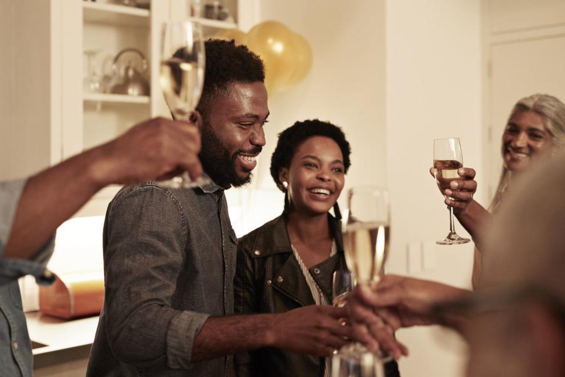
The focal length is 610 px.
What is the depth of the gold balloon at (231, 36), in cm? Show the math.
Edge pixels: (212, 34), (246, 42)
Actual size ≈ 17.0 cm
Size in the image = sqrt((246 - 212)^2 + (42 - 34)^2) = 35 px
Depth = focal length * actual size / size in the image = 610 * 17.0 / 35 = 296.3 cm
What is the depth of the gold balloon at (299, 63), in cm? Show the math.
Edge pixels: (295, 32), (286, 88)
Actual size ≈ 28.2 cm
Size in the image = sqrt((295 - 286)^2 + (88 - 32)^2) = 57 px
Depth = focal length * actual size / size in the image = 610 * 28.2 / 57 = 301.8 cm
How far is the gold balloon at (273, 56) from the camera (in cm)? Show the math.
Edge pixels: (253, 27), (282, 89)
Actual size ≈ 32.2 cm
Size in the image = sqrt((282 - 253)^2 + (89 - 27)^2) = 68 px
Depth = focal length * actual size / size in the image = 610 * 32.2 / 68 = 288.9 cm
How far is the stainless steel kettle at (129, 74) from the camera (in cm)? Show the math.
Edge pixels: (129, 47), (129, 95)
Actual size ≈ 22.7 cm
Size in the image = 95 - 47 = 48 px
Depth = focal length * actual size / size in the image = 610 * 22.7 / 48 = 288.5 cm
